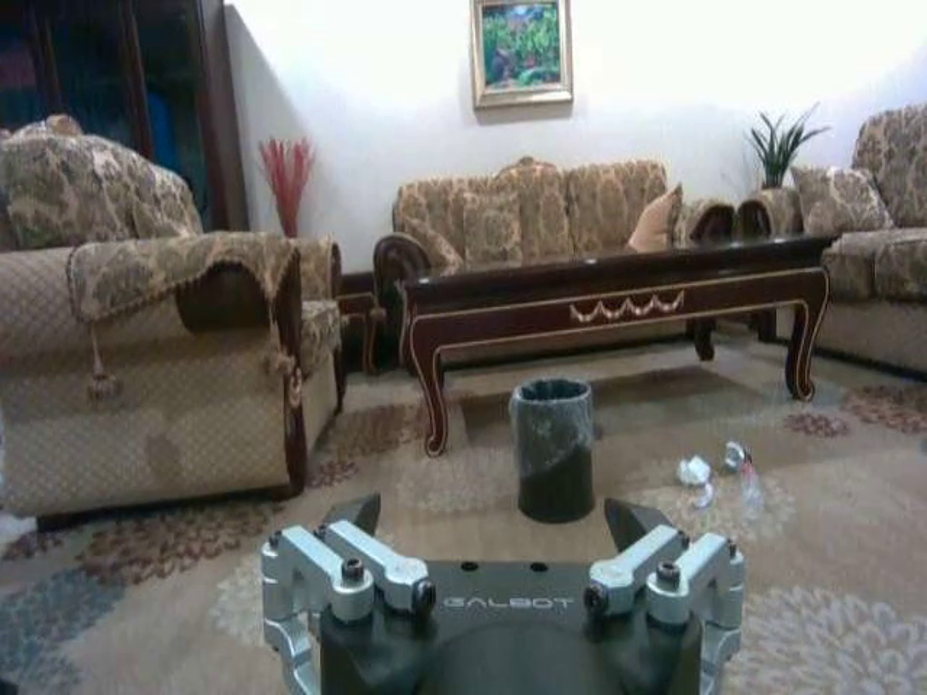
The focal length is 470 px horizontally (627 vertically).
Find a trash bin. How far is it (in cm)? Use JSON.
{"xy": [554, 448], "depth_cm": 124.5}
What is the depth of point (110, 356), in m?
1.430
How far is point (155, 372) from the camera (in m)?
1.473
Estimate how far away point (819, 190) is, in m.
2.497
